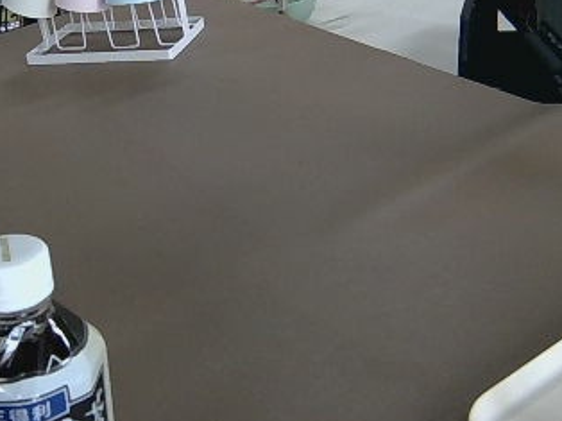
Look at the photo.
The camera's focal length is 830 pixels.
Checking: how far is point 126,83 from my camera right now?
1.013 m.
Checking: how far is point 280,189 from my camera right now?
0.737 m.
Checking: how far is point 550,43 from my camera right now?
0.865 m.
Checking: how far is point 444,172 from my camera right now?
0.725 m.
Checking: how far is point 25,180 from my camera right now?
0.816 m.
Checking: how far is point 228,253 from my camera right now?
0.657 m.
